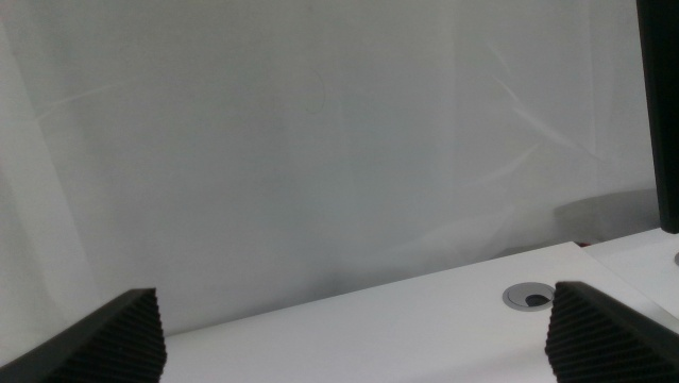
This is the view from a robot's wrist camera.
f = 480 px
Depth to the round grommet at 529,296, please. Answer in centimeters. -> 53 centimeters.
distance from camera to pixel 268,170 (centimeters)? -> 58 centimeters.
How much farther from the viewer is pixel 303,65 than pixel 651,77 (centimeters)? -> 17 centimeters.
Farther one, pixel 640,228 or pixel 334,112? -> Pixel 640,228.
How far would I have to move to get from pixel 651,77 to the round grommet at 529,296 in a straight line (centimeters)? -> 25 centimeters.
Are the camera and pixel 480,196 more than 28 centimeters apart? Return a boolean. -> True
How far into the scene is pixel 374,242, counting from the camera (centimeters)? -> 63 centimeters.
